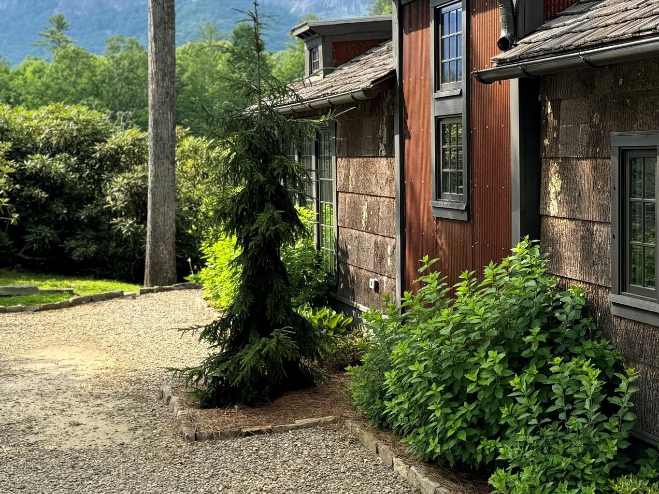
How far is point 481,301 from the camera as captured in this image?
21.3ft

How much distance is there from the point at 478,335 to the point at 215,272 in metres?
9.99

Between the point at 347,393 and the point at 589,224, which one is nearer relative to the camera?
the point at 589,224

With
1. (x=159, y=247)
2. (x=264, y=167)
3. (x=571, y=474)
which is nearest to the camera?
(x=571, y=474)

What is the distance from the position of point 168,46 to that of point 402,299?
10.1 metres

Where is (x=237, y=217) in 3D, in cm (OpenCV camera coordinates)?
(-95, -31, 890)

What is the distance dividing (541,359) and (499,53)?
2.81 m

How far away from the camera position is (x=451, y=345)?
21.3 feet

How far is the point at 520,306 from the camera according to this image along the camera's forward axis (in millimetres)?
6417

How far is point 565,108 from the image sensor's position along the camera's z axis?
664 centimetres

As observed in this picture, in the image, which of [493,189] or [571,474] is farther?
[493,189]

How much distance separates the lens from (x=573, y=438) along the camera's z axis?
5.51 metres

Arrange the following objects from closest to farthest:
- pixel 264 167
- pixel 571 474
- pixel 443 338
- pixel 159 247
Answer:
pixel 571 474 < pixel 443 338 < pixel 264 167 < pixel 159 247

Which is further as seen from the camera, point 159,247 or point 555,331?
point 159,247

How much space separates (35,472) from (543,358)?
4438mm

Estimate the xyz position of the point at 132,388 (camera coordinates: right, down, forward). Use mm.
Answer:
(-2344, 1684, 10400)

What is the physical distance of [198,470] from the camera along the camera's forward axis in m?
7.34

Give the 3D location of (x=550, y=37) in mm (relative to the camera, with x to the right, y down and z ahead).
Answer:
(1740, -1649, 6527)

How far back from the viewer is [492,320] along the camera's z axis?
20.6ft

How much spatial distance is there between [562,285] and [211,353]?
6.56m

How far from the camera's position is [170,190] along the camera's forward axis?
18.3m

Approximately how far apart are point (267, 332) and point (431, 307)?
200 centimetres

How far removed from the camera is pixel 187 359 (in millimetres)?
11813
